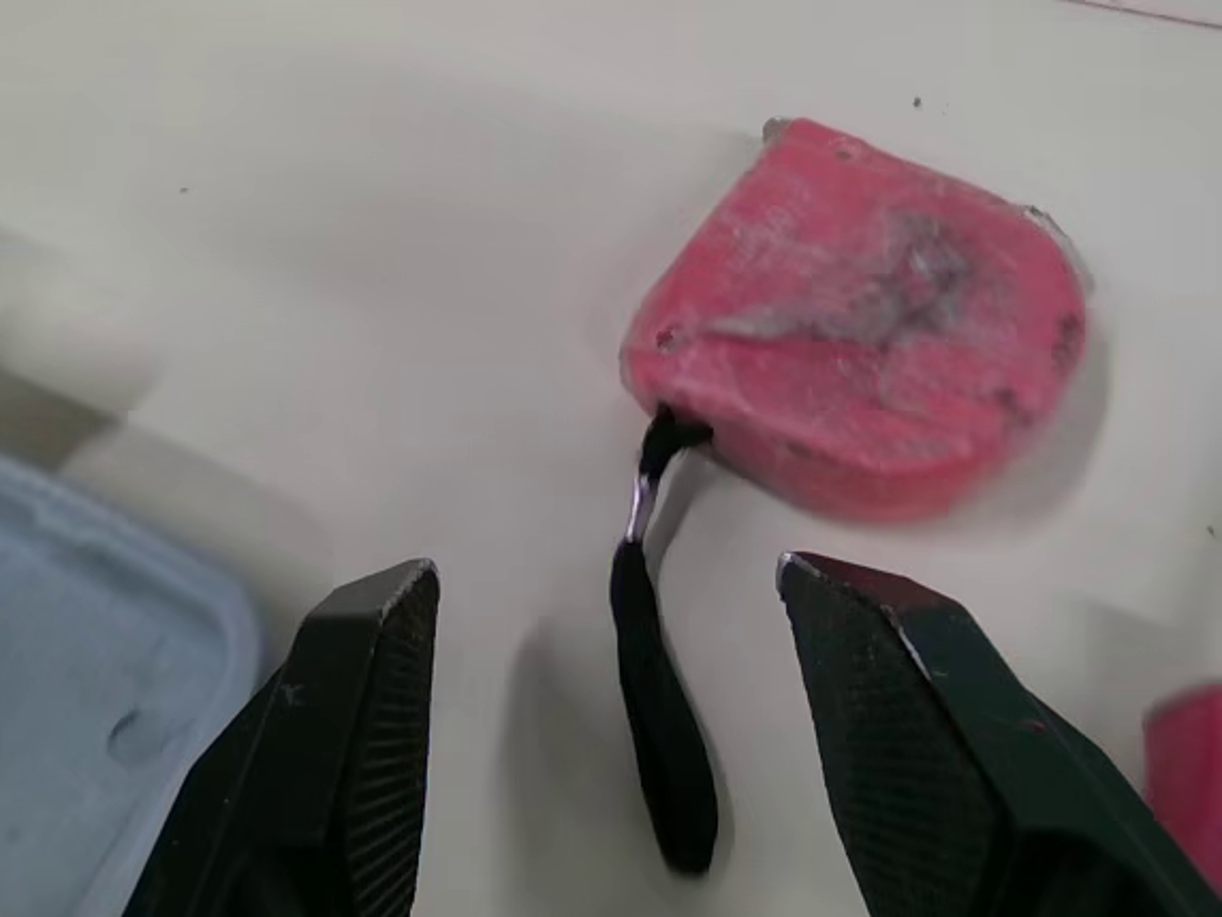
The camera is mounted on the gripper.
Give me the depth of the flat red tape measure at [859, 321].
a) 178 mm
b) 393 mm
c) 120 mm
d) 265 mm
Answer:
c) 120 mm
Jaw opening for the flat red tape measure at [859, 321]?
a) 57 mm
b) 144 mm
c) 36 mm
d) 91 mm
Answer:
a) 57 mm
